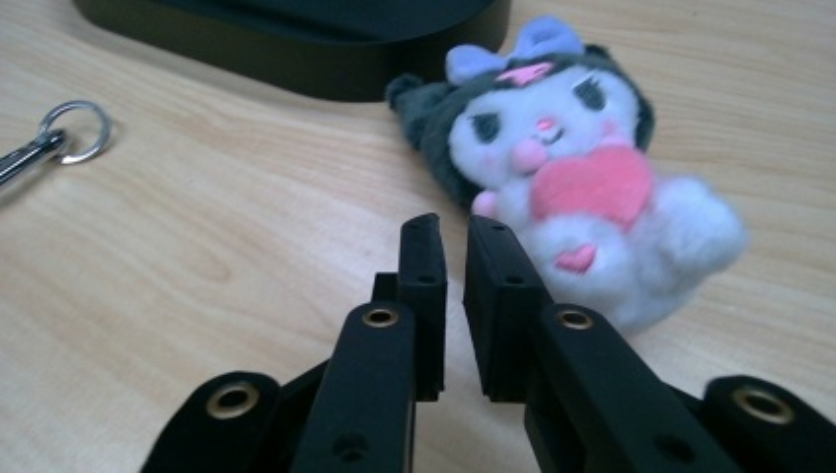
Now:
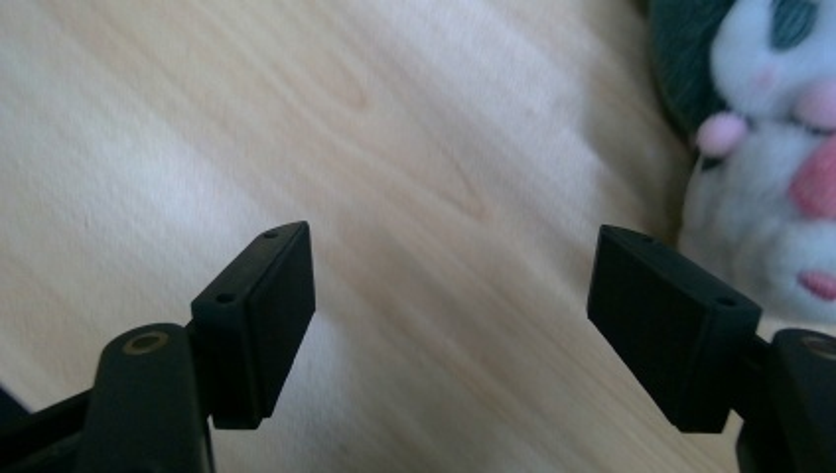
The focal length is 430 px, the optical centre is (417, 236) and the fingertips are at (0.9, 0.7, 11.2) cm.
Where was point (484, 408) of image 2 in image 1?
out of view
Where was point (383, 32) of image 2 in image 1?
[244, 225]
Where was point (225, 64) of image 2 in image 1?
[111, 273]
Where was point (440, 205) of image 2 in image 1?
[300, 341]
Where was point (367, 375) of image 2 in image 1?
out of view
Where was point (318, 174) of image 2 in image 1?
[184, 341]
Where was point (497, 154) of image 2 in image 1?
[345, 287]
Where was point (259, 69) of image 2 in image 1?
[139, 271]
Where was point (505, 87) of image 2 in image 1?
[345, 239]
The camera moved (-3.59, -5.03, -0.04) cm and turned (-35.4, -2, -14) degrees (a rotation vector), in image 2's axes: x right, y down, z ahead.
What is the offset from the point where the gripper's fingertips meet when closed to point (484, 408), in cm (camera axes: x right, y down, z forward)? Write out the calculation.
In image 1: out of view, so can't triangulate
Depth by eye: about 12.8 cm
Right of the camera = (x - centre x) * depth / focal length = (484 - 417) * 12.8 / 430 = 2.0 cm
Down from the camera = (y - centre y) * depth / focal length = (408 - 236) * 12.8 / 430 = 5.1 cm
Offset = (right, down, depth) - fingertips = (2.0, 5.1, 12.8) - (0.9, 0.7, 11.2) = (1.1, 4.4, 1.6) cm
Would the fingertips close on that exact spot? no
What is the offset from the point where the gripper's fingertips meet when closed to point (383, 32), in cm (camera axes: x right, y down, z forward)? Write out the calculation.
In image 1: (244, 225)
Lens distortion: small
Corrected for the turn = (244, 225) rotated by (35.4, 2, 14) degrees = (264, -139)
Parallax in y = -139 - 32 = -171 px
Pixels from centre = -139 - 236 = -375 px
Depth = (focal length * move down - pixels from centre * move ahead) / parallax = (430 * (-5.03) - (-375) * (-0.04)) / (-171) = (-2162.9 - 15) / (-171) = -2177.9 / (-171) = 12.7 cm
Right of the camera = (x - centre x) * depth / focal length = (383 - 417) * 12.7 / 430 = -1.0 cm
Down from the camera = (y - centre y) * depth / focal length = (32 - 236) * 12.7 / 430 = -6.0 cm
Offset = (right, down, depth) - fingertips = (-1.0, -6.0, 12.7) - (0.9, 0.7, 11.2) = (-1.9, -6.7, 1.5) cm
Would the fingertips close on that exact spot? no
